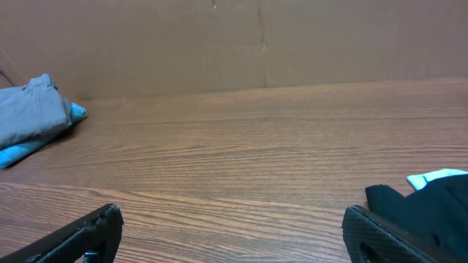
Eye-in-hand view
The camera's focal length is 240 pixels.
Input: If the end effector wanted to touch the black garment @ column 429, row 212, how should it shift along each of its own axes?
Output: Right 199 millimetres; down 103 millimetres; forward 111 millimetres
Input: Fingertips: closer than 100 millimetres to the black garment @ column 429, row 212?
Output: No
